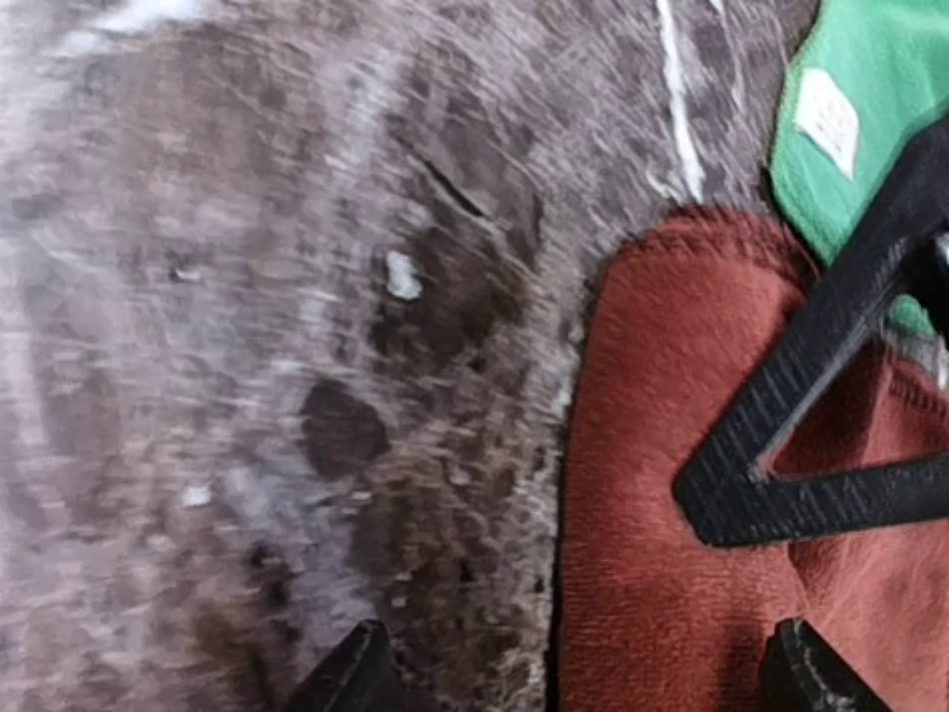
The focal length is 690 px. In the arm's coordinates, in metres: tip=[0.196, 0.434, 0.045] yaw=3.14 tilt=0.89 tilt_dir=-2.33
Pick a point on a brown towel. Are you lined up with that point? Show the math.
Brown towel: pixel (671, 616)
Where the gripper would land if lowered straight down: (468, 610)
Offset right in the picture ≈ 0.021 m
Offset up in the picture ≈ 0.001 m
Picture right, in the arm's axes = (cos(yaw), sin(yaw)) = (cos(3.14), sin(3.14)) = (-1.000, 0.002)
Picture up, in the arm's axes = (-sin(yaw), cos(yaw)) = (-0.002, -1.000)
Move = offset right × picture right + offset up × picture up = 0.021 × (-1.000, 0.002) + 0.001 × (-0.002, -1.000) = (-0.021, -0.001) m
New position = tip + move = (0.196, 0.434) + (-0.021, -0.001) = (0.175, 0.433) m
Length of the move = √((-0.021)² + (-0.001)²) = 0.021 m
Lined up (within 0.02 m)? 0.021 ≥ 0.02, so no
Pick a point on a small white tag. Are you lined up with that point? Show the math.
Small white tag: pixel (823, 115)
Where the gripper would land if lowered straight down: (468, 610)
Offset right in the picture ≈ 0.120 m
Offset up in the picture ≈ 0.129 m
Picture right, in the arm's axes = (cos(yaw), sin(yaw)) = (cos(3.14), sin(3.14)) = (-1.000, 0.002)
Picture up, in the arm's axes = (-sin(yaw), cos(yaw)) = (-0.002, -1.000)
Move = offset right × picture right + offset up × picture up = 0.120 × (-1.000, 0.002) + 0.129 × (-0.002, -1.000) = (-0.120, -0.129) m
New position = tip + move = (0.196, 0.434) + (-0.120, -0.129) = (0.076, 0.305) m
Length of the move = √((-0.120)² + (-0.129)²) = 0.176 m
Lined up (within 0.02 m)? 0.176 ≥ 0.02, so no
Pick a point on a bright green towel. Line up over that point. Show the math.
Bright green towel: pixel (911, 35)
Where the gripper would land if lowered straight down: (468, 610)
Offset right in the picture ≈ 0.182 m
Offset up in the picture ≈ 0.182 m
Picture right, in the arm's axes = (cos(yaw), sin(yaw)) = (cos(3.14), sin(3.14)) = (-1.000, 0.002)
Picture up, in the arm's axes = (-sin(yaw), cos(yaw)) = (-0.002, -1.000)
Move = offset right × picture right + offset up × picture up = 0.182 × (-1.000, 0.002) + 0.182 × (-0.002, -1.000) = (-0.182, -0.182) m
New position = tip + move = (0.196, 0.434) + (-0.182, -0.182) = (0.014, 0.252) m
Length of the move = √((-0.182)² + (-0.182)²) = 0.257 m
Lined up to begin with (within 0.02 m)? 0.257 ≥ 0.02, so no
